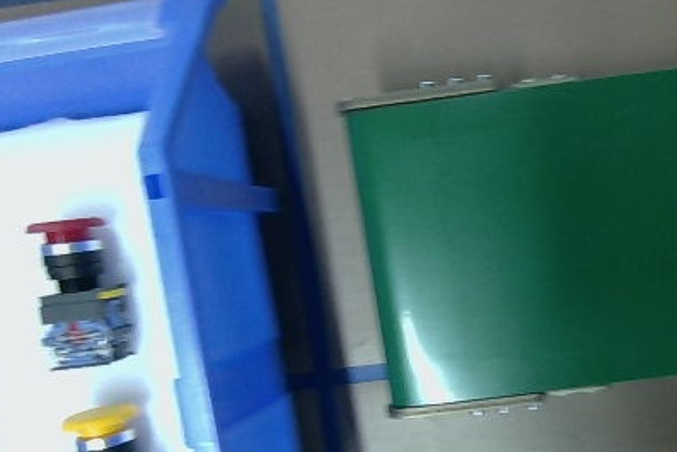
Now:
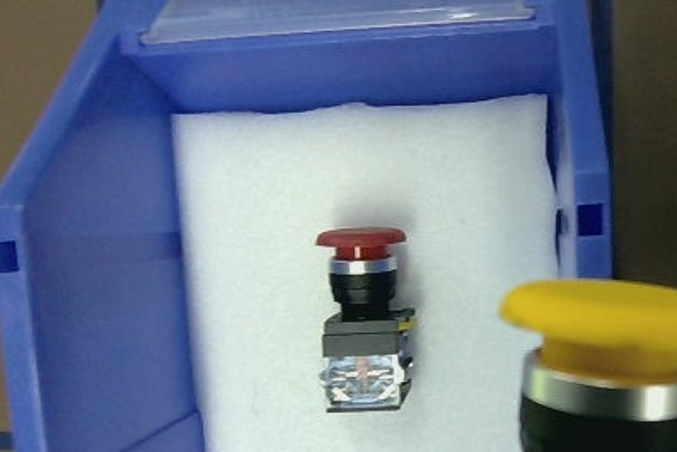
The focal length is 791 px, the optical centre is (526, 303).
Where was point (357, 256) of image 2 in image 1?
[61, 240]
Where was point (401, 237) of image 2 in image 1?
[100, 222]
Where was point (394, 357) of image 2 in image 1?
[101, 321]
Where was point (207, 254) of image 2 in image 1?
out of view
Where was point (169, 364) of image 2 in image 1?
out of view
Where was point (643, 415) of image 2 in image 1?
out of view
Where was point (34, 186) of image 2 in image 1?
out of view
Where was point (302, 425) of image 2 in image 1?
[49, 385]
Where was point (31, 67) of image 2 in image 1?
out of view
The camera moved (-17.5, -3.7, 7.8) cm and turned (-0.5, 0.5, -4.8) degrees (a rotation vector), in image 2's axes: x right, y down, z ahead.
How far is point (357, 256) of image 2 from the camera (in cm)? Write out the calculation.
Match in image 1: (61, 240)
Lens distortion: small
With the camera's turn undone = (61, 240) rotated by (0.5, -0.5, 4.8) degrees = (58, 193)
Parallax in x = 58 − 357 = -299 px
Pixels from centre = 58 − 526 = -468 px
Depth = (focal length × move right − pixels from centre × move ahead) / parallax = (791 × (-17.5) − (-468) × 7.8) / (-299) = (-13842.5 − (-3650.4)) / (-299) = -10192.1 / (-299) = 34.1 cm
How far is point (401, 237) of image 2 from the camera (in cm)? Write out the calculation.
Match in image 1: (100, 222)
Lens distortion: small
With the camera's turn undone = (100, 222) rotated by (0.5, -0.5, 4.8) degrees = (99, 179)
Parallax in x = 99 − 401 = -302 px
Pixels from centre = 99 − 526 = -427 px
Depth = (focal length × move right − pixels from centre × move ahead) / parallax = (791 × (-17.5) − (-427) × 7.8) / (-302) = (-13842.5 − (-3330.6)) / (-302) = -10511.9 / (-302) = 34.8 cm
